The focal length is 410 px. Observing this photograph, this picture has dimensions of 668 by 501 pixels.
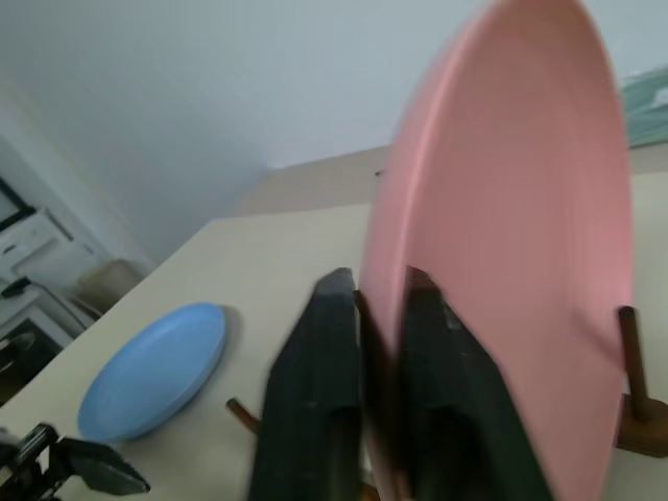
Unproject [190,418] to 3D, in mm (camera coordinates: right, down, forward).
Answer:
(-139, 169, 411)

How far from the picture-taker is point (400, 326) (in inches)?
2.82

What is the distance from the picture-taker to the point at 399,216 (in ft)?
0.242

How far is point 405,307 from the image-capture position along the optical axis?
0.240 ft

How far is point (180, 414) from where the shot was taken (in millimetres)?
424

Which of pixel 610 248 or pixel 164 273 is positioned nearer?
pixel 610 248

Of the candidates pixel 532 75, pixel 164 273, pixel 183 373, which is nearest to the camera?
pixel 532 75

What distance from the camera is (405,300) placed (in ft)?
0.244

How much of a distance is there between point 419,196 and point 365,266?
16 mm

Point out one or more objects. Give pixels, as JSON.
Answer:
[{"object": "pink plate", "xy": [513, 252]}]

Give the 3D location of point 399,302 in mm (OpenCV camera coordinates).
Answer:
(12, 9, 73)

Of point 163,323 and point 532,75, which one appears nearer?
point 532,75

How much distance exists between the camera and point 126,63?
0.938 m

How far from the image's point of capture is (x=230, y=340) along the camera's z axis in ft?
1.601

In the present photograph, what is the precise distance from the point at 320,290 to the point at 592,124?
0.174 metres

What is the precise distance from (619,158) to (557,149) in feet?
0.136

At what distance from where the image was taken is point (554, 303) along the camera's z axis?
186 millimetres

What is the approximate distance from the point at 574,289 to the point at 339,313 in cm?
17.0
